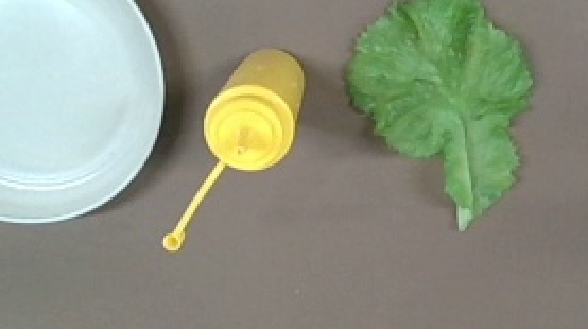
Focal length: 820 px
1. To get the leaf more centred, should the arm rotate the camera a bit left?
no
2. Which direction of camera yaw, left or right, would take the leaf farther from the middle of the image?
left
